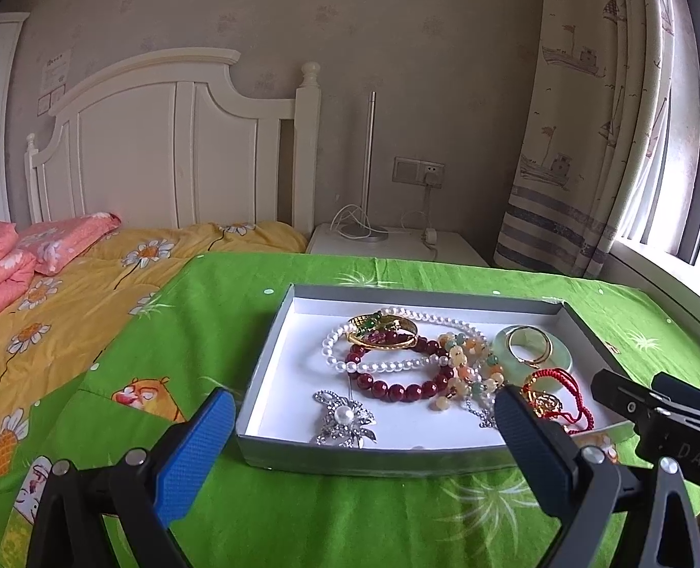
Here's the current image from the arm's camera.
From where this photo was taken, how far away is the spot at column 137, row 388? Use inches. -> The depth of the spot at column 137, row 388 is 7.6 in.
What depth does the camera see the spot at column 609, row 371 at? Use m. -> The spot at column 609, row 371 is at a depth of 0.123 m.
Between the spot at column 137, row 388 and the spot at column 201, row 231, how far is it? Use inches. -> The vector from the spot at column 201, row 231 to the spot at column 137, row 388 has a length of 32.8 in.
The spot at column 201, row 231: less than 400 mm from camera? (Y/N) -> N
